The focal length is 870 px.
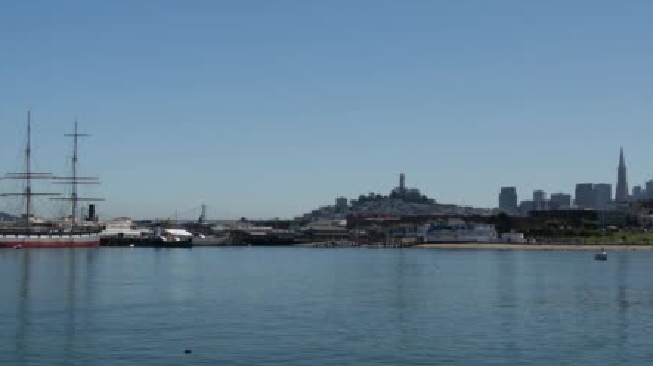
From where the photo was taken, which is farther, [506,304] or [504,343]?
[506,304]

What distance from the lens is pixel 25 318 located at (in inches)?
1876

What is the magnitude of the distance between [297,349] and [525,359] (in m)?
9.32

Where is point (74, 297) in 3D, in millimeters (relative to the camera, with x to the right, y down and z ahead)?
(-17371, 7914, 61158)

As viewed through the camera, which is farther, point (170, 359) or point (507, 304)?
point (507, 304)

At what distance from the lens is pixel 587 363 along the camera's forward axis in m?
33.1

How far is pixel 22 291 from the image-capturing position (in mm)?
66021

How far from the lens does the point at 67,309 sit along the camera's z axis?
174 feet

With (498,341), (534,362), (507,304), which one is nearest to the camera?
(534,362)

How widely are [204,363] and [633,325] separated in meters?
25.0

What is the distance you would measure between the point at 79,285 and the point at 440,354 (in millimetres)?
44999

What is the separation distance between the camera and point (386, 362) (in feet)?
109

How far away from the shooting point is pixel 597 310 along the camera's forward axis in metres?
54.1

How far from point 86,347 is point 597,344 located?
22.1m

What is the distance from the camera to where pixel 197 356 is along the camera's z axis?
34404 mm

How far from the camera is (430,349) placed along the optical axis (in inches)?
1454

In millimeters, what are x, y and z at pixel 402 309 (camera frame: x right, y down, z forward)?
(4760, 7895, 54270)

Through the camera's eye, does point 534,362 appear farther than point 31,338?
No

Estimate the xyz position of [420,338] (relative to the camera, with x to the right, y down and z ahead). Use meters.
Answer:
(4.35, 7.22, 40.18)

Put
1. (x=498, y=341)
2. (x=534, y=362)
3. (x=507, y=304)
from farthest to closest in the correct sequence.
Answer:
(x=507, y=304) → (x=498, y=341) → (x=534, y=362)

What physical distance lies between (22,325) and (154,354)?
1250 cm

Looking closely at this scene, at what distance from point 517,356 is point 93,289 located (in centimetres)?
4177

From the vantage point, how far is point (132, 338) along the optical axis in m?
39.7
